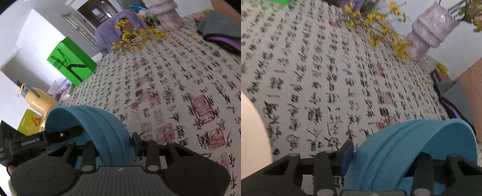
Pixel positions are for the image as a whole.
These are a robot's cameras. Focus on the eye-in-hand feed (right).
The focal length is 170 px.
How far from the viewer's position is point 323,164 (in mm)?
83

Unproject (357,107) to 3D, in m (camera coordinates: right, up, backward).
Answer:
(-0.007, -0.017, -0.297)

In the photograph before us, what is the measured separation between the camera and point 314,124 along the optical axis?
0.230 metres

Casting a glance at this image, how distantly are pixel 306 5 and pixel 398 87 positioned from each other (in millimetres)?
382

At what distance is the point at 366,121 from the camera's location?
0.288 meters

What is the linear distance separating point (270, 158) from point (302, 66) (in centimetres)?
19.4

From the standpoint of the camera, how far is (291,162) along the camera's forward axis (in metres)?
0.082

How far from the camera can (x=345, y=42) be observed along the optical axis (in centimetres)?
42.2

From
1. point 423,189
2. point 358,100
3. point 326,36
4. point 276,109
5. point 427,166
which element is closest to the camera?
point 423,189

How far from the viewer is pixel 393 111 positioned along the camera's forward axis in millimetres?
347

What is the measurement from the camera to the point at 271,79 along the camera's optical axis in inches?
9.24

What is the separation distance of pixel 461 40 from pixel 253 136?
1016mm

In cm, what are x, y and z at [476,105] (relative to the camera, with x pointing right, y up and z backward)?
(43.2, -2.5, -51.9)

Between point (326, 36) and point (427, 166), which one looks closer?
point (427, 166)

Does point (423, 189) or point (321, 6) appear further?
point (321, 6)

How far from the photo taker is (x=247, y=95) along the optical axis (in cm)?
19.5

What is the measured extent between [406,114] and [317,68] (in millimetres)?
218

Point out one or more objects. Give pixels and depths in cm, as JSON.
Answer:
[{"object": "calligraphy-print tablecloth", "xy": [322, 80], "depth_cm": 29.2}]
